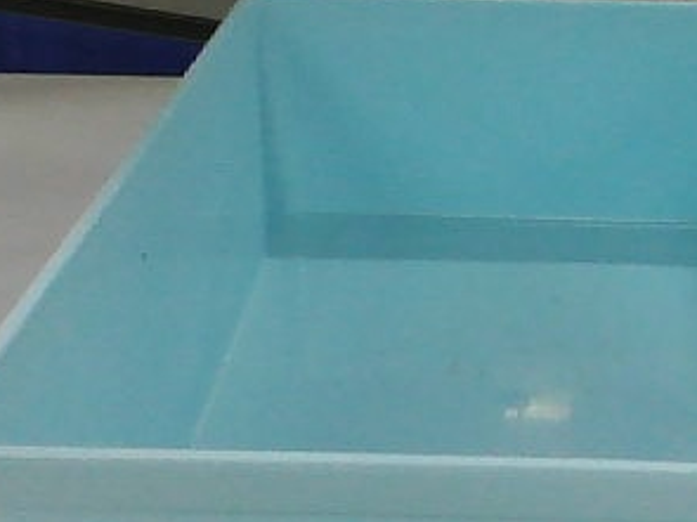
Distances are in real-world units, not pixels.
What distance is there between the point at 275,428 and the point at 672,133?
0.22m

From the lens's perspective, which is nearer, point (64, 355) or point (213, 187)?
point (64, 355)

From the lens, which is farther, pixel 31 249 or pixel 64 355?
pixel 31 249

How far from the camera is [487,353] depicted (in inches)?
17.61

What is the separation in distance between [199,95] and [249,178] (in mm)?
72

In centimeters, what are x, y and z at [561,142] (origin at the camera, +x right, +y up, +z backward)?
(9.4, 5.3, -51.4)

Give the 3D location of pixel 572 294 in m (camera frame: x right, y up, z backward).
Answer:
(0.093, -0.014, -0.480)

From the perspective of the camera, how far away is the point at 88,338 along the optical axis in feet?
1.06

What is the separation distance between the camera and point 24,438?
0.940 feet

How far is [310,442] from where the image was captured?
406 millimetres

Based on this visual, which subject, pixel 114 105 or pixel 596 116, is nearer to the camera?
pixel 596 116

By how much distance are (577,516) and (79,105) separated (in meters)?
0.49

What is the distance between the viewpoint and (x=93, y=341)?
0.33 meters

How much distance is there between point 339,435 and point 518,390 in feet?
0.23

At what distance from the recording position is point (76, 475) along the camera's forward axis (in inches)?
9.76

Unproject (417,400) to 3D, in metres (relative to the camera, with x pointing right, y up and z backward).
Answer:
(0.025, -0.051, -0.423)

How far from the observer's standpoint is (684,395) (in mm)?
416

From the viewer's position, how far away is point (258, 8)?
1.642ft

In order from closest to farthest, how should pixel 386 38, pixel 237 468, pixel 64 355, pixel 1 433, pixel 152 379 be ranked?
pixel 237 468 < pixel 1 433 < pixel 64 355 < pixel 152 379 < pixel 386 38

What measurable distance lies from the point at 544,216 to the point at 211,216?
0.17 metres

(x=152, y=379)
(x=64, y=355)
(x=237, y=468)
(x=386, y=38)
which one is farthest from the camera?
(x=386, y=38)

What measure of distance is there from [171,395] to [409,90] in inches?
7.50

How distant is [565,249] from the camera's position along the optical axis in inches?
20.12
